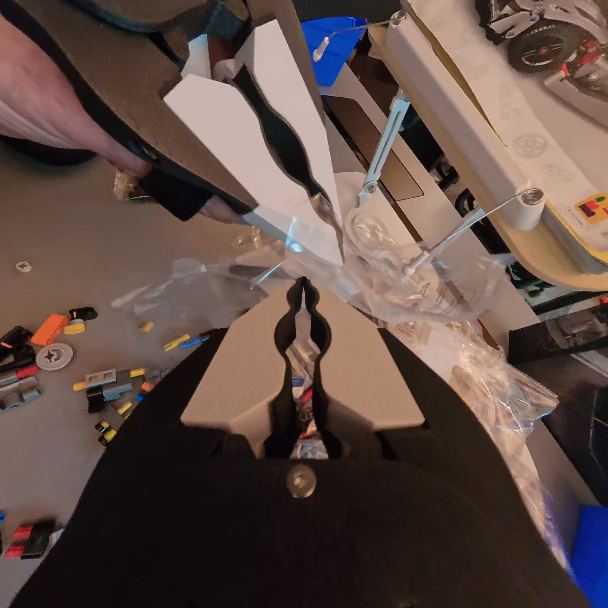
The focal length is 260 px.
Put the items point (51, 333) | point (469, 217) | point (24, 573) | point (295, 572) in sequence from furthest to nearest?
point (469, 217) > point (51, 333) > point (24, 573) > point (295, 572)

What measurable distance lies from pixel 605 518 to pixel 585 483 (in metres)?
0.054

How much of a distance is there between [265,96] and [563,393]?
18.01 inches

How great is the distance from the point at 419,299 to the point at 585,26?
0.695 ft

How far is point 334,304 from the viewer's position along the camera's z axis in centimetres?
10.8

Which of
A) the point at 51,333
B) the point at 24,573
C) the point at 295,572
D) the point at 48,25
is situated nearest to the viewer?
the point at 295,572

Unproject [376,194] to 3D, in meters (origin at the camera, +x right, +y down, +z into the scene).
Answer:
(0.117, -0.176, 0.409)

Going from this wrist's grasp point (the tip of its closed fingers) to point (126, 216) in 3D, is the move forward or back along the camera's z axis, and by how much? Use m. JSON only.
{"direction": "forward", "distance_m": 0.086}

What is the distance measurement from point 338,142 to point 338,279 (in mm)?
397

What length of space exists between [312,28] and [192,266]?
0.433m

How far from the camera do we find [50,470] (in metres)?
0.157

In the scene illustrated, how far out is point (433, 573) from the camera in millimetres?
39

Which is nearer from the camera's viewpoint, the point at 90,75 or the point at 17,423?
the point at 90,75

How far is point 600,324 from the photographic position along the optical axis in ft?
0.984

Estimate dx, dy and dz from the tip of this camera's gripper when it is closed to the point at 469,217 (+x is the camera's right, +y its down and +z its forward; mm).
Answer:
(148, -63, 76)

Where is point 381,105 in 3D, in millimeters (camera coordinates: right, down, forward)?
(540, -1390, 1788)

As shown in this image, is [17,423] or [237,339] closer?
[237,339]

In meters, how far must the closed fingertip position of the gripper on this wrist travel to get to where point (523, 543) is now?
0.128

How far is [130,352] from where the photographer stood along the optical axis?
0.198 m

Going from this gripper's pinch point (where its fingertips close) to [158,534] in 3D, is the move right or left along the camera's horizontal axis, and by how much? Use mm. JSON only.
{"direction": "left", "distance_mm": 25}

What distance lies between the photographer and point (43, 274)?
7.70 inches

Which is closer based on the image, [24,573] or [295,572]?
[295,572]

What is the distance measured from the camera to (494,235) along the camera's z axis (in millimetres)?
1112

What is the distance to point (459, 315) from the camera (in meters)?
0.320

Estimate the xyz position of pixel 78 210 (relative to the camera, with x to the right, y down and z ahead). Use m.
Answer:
(-0.198, -0.082, 0.224)

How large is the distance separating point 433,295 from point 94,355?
344 millimetres

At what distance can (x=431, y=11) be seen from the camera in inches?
7.96
